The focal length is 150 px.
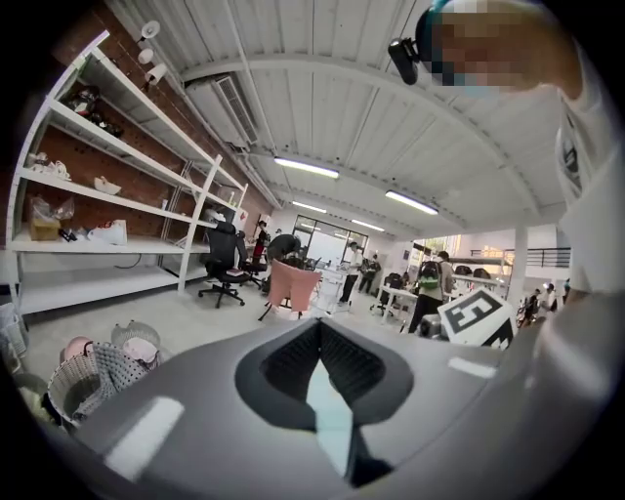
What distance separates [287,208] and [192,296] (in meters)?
3.770

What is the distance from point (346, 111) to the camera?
1.429 m

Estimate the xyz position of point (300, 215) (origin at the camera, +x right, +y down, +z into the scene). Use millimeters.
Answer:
(-415, -1012, 4651)

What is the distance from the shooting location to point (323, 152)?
2.395 metres

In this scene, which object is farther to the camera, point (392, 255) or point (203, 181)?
point (392, 255)

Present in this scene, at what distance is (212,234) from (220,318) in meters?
1.151

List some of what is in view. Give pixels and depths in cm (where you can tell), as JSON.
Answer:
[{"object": "pink chair", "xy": [290, 286], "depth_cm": 164.7}, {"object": "ribbed white ceiling", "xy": [391, 106]}]

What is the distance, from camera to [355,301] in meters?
3.946

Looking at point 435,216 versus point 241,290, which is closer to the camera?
point 241,290

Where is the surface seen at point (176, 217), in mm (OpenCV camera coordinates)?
(-1585, -343, 1332)

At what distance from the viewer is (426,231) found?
390.2cm

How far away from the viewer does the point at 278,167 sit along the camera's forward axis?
10.833 ft

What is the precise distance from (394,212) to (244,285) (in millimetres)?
4172

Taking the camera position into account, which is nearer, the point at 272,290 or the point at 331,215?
the point at 272,290

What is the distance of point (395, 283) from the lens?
10.309 ft

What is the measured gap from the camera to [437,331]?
0.381 feet

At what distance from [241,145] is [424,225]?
5.054 m

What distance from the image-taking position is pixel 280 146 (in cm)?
249.9
